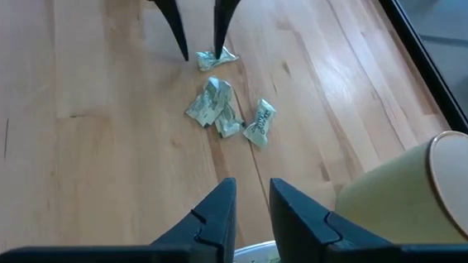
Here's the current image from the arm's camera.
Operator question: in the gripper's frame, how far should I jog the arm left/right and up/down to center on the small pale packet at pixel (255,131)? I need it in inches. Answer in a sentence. Go 0.5 in right and 1.2 in down.
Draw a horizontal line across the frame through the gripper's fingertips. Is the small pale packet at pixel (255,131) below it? No.
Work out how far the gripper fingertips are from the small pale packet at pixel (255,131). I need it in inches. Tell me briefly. 7.0 in in a straight line.
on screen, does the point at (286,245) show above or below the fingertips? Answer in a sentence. The point at (286,245) appears below the fingertips in the picture.
